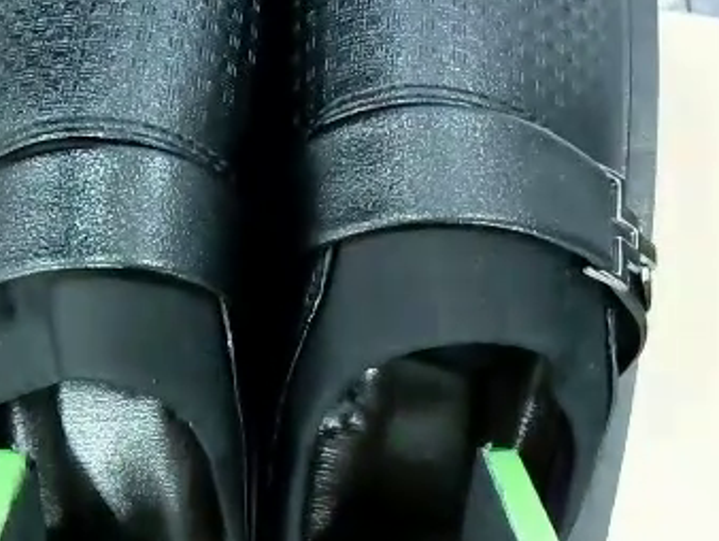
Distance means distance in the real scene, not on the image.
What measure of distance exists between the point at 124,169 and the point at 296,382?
41 mm

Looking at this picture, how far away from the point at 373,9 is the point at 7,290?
7.7 centimetres

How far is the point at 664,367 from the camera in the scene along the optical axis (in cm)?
30.9

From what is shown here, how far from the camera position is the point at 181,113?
0.378 feet

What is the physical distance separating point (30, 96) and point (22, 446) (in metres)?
0.057

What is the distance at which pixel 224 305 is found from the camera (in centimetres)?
11.0

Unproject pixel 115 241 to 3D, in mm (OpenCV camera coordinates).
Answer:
(-33, -4, 101)

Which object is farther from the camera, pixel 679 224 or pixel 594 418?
pixel 679 224

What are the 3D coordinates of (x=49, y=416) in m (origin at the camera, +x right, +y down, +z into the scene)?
(-0.049, 0.024, 0.113)

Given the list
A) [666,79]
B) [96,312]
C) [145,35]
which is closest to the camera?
[96,312]

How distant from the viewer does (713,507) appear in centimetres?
31.4

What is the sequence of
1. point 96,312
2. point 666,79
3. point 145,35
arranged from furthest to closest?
1. point 666,79
2. point 145,35
3. point 96,312

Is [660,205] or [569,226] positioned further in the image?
[660,205]

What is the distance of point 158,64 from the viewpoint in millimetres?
118

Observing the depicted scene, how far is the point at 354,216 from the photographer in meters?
0.120

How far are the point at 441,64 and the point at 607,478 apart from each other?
162 millimetres

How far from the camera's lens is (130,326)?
3.92 inches

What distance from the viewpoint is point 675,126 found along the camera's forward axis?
0.308 m

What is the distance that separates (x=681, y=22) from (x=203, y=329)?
0.937 ft

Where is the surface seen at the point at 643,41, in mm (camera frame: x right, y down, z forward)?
(82, -63, 200)

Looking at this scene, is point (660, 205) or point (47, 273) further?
point (660, 205)

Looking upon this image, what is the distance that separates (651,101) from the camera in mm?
207

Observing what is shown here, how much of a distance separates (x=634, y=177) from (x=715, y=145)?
0.135 m
